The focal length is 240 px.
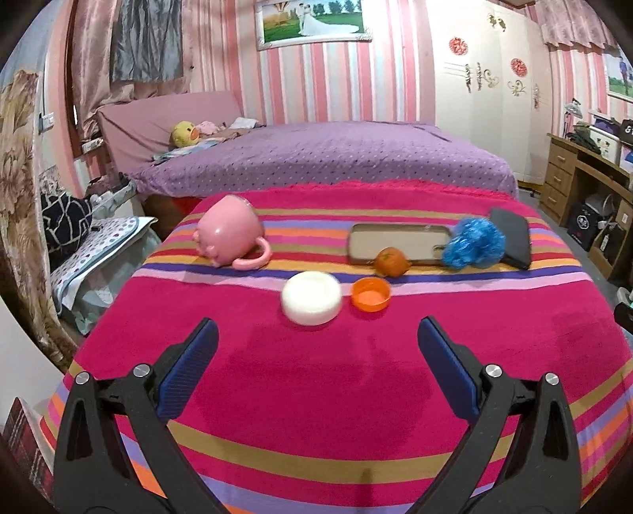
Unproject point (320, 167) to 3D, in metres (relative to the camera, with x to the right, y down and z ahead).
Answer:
(0.015, -0.341, 0.959)

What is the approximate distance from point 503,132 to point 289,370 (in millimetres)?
2792

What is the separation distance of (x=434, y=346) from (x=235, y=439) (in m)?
0.145

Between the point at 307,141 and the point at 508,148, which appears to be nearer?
the point at 307,141

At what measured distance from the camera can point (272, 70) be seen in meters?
2.275

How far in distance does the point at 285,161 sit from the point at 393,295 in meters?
0.874

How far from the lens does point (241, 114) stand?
8.654ft

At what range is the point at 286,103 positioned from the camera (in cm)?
251.6

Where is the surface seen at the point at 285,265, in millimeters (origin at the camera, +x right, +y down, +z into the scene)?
(-38, 17, 293)

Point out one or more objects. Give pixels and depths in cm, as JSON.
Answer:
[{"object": "striped red blanket", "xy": [316, 395], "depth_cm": 15.9}, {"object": "orange cap", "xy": [371, 293], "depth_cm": 24.4}, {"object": "purple bed", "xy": [316, 157], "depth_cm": 95.9}, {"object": "blue scrunchy ball", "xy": [474, 243], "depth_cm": 24.1}, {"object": "small orange fruit", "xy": [391, 261], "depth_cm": 25.5}, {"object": "black wallet", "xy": [512, 241], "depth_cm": 27.1}]

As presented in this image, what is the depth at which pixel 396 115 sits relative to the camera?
2.412 m

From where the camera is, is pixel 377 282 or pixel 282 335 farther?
pixel 377 282

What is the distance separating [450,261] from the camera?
0.250 m

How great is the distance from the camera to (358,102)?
7.895 feet

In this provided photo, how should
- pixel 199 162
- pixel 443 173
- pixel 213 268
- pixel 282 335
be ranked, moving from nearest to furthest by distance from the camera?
pixel 282 335 → pixel 213 268 → pixel 443 173 → pixel 199 162

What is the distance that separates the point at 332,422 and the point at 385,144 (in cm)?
110.1

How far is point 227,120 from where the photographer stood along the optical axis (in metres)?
2.323

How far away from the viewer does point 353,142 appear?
3.536 feet
